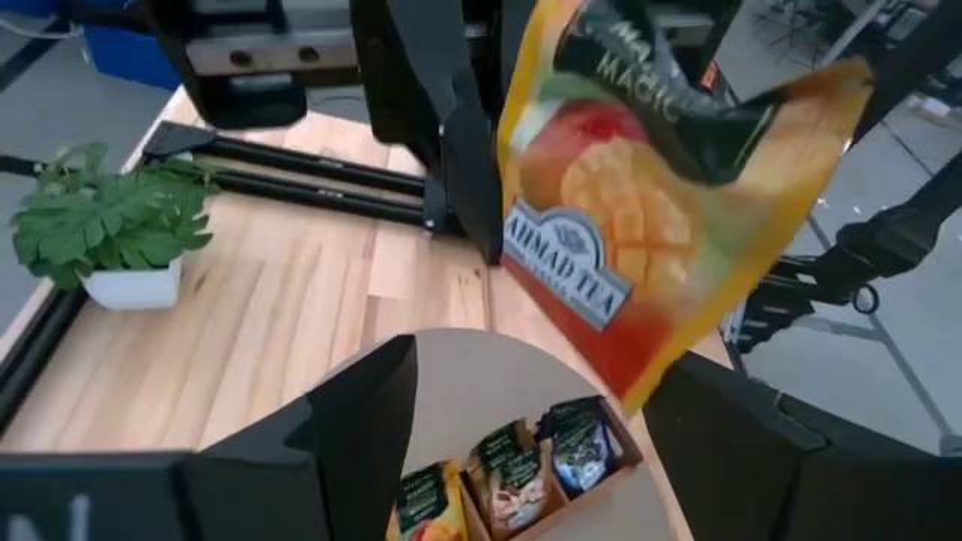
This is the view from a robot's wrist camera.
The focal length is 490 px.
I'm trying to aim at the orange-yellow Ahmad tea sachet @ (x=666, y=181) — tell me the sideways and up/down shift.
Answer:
right 21 mm / up 42 mm
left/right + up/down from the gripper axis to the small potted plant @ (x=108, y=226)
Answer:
left 288 mm / down 32 mm
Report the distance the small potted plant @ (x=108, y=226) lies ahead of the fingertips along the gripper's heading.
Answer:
approx. 247 mm
